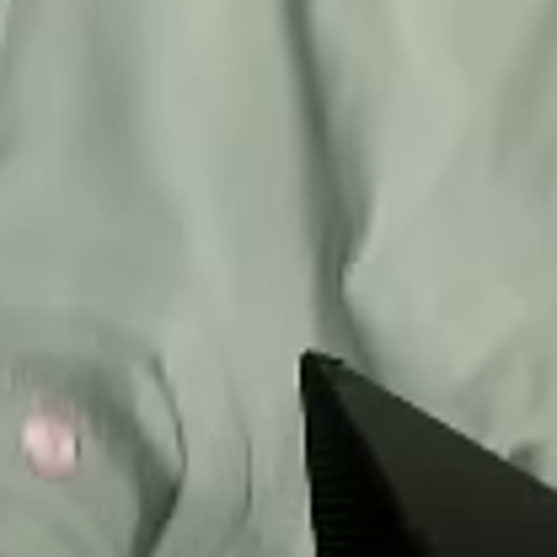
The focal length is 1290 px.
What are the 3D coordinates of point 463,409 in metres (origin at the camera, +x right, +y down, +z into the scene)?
(0.069, 0.049, 0.499)

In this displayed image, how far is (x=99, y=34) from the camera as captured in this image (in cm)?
35.0

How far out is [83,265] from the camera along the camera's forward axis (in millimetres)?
373

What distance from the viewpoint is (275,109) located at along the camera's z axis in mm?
397

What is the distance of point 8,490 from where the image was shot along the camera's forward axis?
1.257 ft

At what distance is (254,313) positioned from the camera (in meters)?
0.420

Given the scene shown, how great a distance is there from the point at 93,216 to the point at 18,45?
0.190ft

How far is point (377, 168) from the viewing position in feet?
1.414

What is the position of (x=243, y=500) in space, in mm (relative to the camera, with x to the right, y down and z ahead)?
(-12, 76, 446)

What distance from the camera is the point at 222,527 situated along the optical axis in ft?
1.456

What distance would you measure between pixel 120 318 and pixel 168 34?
0.285 feet

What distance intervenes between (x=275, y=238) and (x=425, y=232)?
0.215 ft

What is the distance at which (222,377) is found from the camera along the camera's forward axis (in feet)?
1.381

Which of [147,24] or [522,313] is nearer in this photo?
[147,24]

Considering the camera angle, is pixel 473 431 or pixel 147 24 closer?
pixel 147 24

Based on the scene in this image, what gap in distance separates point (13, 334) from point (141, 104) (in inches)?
2.99

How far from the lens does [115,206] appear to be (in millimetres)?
373

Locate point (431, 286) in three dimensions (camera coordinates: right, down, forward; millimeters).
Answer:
(54, 3, 466)

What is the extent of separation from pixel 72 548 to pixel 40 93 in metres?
0.149

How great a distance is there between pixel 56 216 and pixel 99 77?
1.64 inches
